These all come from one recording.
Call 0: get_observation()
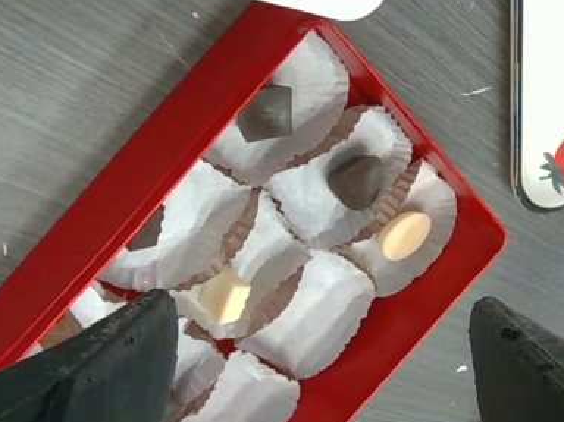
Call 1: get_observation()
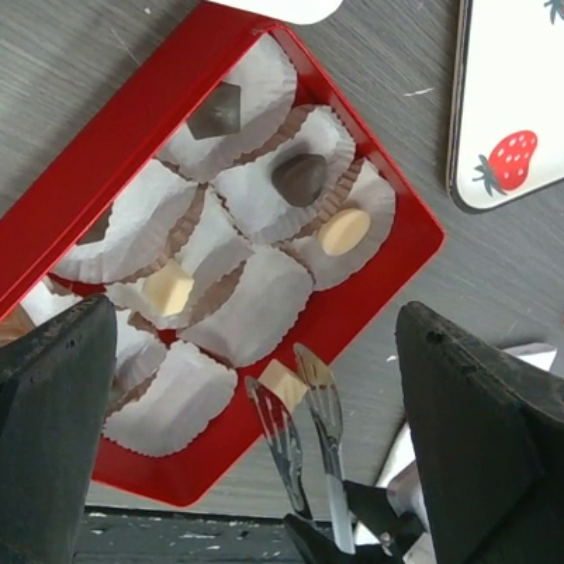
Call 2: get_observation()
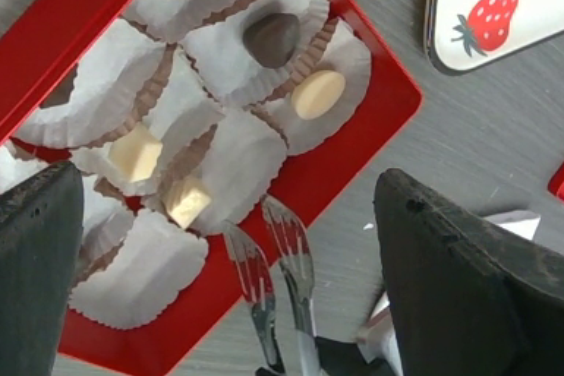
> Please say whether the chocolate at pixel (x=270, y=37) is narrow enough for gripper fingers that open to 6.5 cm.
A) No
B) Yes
B
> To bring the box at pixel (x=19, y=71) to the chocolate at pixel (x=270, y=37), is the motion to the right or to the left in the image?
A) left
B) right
B
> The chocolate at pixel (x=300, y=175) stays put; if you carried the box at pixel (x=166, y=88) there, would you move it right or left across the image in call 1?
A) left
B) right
B
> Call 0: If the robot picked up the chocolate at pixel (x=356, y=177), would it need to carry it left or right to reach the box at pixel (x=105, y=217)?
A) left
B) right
A
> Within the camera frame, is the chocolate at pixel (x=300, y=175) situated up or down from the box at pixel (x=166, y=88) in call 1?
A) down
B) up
A
